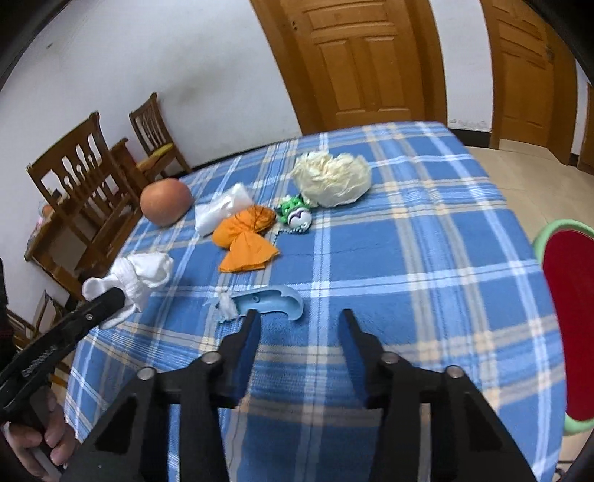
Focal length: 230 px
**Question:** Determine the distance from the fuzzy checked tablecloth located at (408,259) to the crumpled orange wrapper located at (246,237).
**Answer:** Approx. 13.0 cm.

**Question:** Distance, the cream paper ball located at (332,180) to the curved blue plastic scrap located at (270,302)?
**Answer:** Approx. 10.7 cm.

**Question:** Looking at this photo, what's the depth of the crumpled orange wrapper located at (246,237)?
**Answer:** Approx. 19.0 cm.

